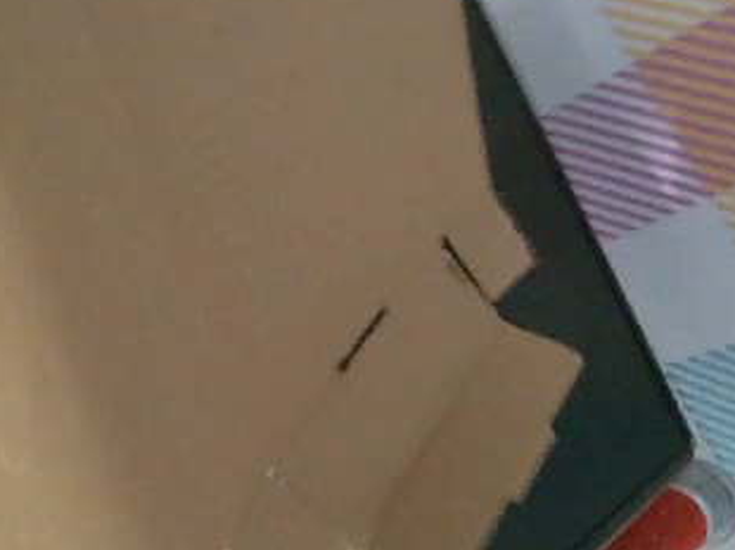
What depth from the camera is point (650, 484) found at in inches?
17.99

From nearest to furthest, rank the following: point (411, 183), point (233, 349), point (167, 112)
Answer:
point (167, 112)
point (233, 349)
point (411, 183)

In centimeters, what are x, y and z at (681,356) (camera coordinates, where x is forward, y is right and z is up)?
(61.0, 19.4, -5.3)

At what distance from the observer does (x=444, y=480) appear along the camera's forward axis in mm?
351

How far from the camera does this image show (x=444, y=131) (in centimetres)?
40.7

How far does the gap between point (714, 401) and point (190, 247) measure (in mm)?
420

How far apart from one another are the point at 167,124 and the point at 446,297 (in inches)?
6.16

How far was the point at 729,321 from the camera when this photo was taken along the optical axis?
1.912 ft

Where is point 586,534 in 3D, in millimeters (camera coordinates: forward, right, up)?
(416, 96, -115)

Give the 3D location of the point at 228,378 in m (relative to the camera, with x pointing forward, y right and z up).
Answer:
(0.313, -0.047, -0.035)

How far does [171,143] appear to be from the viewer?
0.969 feet

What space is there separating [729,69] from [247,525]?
36.7 centimetres

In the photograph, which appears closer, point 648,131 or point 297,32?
point 297,32

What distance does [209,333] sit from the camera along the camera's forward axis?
12.15 inches

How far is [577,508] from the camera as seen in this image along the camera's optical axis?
1.367ft

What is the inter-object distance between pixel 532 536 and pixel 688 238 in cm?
25.2

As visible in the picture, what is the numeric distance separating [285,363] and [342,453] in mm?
40

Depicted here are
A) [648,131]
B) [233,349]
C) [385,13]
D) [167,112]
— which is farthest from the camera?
[648,131]

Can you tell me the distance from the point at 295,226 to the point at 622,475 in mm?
210

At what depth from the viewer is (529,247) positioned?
455 mm

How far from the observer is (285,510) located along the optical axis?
319mm

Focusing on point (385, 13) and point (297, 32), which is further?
point (385, 13)

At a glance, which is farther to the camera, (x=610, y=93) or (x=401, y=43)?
(x=610, y=93)
